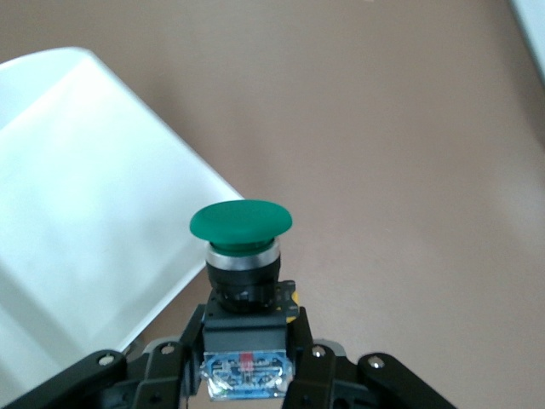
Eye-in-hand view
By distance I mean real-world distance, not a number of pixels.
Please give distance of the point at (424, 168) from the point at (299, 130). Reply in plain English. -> 171 millimetres
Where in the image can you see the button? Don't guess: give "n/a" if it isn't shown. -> (241, 222)
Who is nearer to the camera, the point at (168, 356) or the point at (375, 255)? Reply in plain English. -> the point at (168, 356)
